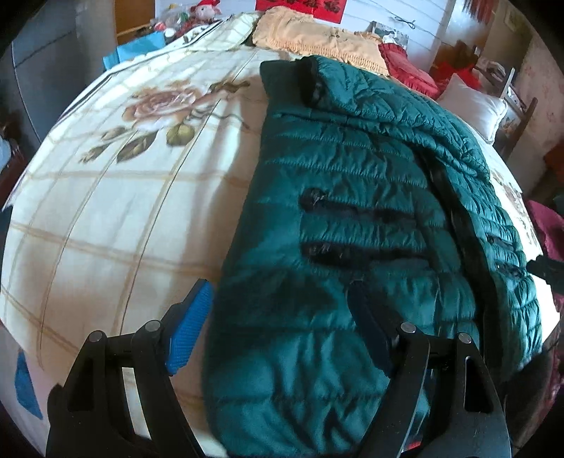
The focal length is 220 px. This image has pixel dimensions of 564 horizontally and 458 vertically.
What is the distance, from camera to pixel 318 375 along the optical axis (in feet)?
0.33

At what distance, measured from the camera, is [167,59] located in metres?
0.42

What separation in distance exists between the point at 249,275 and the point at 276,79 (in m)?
0.29

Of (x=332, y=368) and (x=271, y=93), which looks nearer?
(x=332, y=368)

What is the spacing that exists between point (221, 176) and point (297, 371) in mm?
184

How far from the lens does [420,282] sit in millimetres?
133

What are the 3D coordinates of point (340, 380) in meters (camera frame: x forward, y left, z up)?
(0.099, -0.035, -0.086)

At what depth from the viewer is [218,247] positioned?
6.72 inches

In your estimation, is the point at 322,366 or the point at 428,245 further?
the point at 428,245

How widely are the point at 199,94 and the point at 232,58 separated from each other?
11.32 inches

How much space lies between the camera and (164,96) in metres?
0.31

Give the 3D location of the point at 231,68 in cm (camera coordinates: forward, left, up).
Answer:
(40.2, 11.4, 38.2)

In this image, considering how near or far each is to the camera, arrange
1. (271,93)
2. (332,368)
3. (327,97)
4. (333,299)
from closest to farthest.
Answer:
(332,368), (333,299), (327,97), (271,93)

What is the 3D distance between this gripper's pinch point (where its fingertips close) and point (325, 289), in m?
0.03

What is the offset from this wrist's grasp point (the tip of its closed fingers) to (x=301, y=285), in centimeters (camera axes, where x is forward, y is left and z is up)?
(0.2, -1.4, 0.0)

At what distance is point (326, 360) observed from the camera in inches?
4.17

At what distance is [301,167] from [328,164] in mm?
28

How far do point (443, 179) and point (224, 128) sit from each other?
11.72 inches

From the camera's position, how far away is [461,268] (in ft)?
0.46

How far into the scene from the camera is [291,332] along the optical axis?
11.4 cm

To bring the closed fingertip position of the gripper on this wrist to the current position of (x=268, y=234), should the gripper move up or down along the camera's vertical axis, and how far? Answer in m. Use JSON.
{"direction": "up", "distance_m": 0.032}

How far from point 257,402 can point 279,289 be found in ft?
0.23

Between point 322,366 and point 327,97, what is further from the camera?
point 327,97

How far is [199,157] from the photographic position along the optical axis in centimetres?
22.3

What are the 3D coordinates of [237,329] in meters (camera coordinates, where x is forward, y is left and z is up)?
(0.114, 0.024, -0.056)

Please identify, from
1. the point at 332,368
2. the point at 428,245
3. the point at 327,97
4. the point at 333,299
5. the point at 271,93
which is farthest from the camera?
the point at 271,93

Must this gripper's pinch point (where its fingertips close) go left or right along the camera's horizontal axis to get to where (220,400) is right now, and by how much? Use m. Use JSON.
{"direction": "left", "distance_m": 0.031}
